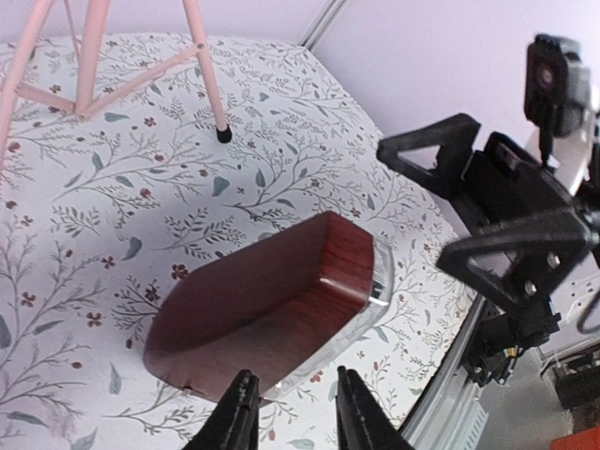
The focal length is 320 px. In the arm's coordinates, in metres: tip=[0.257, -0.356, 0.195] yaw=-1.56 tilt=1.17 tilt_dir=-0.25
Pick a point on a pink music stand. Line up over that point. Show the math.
Pink music stand: at (84, 107)
Where the gripper would land: (180, 404)
Gap right in the picture ≈ -0.169 m
Gap up in the picture ≈ 0.235 m
Picture right, in the arm's axes = (cos(yaw), sin(yaw)) = (cos(-1.56), sin(-1.56)) = (0.011, -1.000)
Picture up, in the arm's axes = (-sin(yaw), cos(yaw)) = (1.000, 0.011)
Move = gap right × picture right + gap up × picture up = -0.169 × (0.011, -1.000) + 0.235 × (1.000, 0.011) = (0.233, 0.172) m
Goal = tip + move = (0.257, -0.356) + (0.233, 0.172) = (0.490, -0.184) m
Length of the move = √(0.233² + 0.172²) = 0.290 m
Already lined up (within 0.02 m)? 0.290 ≥ 0.02, so no
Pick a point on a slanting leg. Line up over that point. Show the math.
Slanting leg: at (217, 110)
Where the gripper would land: (180, 404)
Gap right in the picture ≈ -0.032 m, ignoring height (the point only appears right of the landing spot because of the viewpoint)
Gap up in the picture ≈ 0.299 m
Picture right, in the arm's axes = (cos(yaw), sin(yaw)) = (cos(-1.56), sin(-1.56)) = (0.011, -1.000)
Picture up, in the arm's axes = (-sin(yaw), cos(yaw)) = (1.000, 0.011)
Move = gap right × picture right + gap up × picture up = -0.032 × (0.011, -1.000) + 0.299 × (1.000, 0.011) = (0.299, 0.035) m
Goal = tip + move = (0.257, -0.356) + (0.299, 0.035) = (0.556, -0.321) m
Length of the move = √(0.299² + 0.035²) = 0.301 m
Already lined up (within 0.02 m)? 0.301 ≥ 0.02, so no
